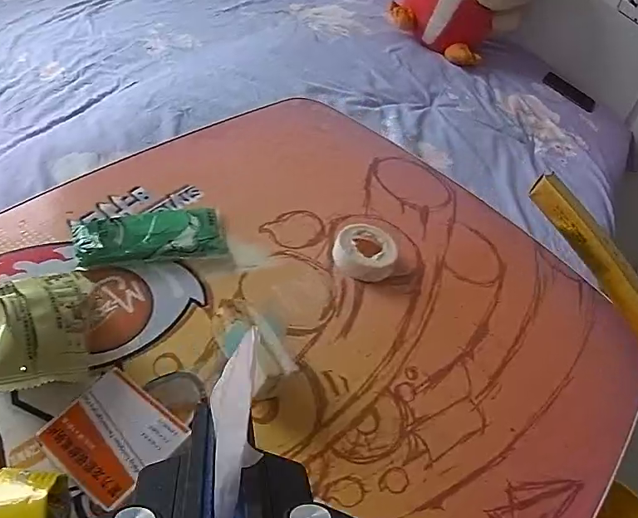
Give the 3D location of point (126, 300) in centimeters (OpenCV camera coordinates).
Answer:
(-10.3, 2.2, 26.1)

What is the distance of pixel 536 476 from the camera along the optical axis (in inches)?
9.32

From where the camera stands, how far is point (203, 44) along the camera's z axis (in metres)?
1.06

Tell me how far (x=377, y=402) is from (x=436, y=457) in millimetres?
42

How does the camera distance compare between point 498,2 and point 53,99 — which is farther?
point 498,2

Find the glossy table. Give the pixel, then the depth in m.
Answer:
(458,327), 0.299 m

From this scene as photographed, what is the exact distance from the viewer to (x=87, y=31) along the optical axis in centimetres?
102.8

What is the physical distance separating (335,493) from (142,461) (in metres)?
0.09

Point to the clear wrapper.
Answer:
(267, 327)

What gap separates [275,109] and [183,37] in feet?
2.54

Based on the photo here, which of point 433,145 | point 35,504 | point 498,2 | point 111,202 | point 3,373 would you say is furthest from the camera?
point 498,2

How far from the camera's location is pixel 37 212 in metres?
0.30

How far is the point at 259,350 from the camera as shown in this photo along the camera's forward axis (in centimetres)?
22.8

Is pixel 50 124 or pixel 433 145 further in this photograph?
pixel 433 145

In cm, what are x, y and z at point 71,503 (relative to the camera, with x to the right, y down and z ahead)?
(-9.3, 9.6, 16.5)

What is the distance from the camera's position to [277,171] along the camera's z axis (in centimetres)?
37.3

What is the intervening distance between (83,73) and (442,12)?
0.86 metres

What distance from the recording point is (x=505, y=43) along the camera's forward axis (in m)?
1.34

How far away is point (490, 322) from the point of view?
308 millimetres
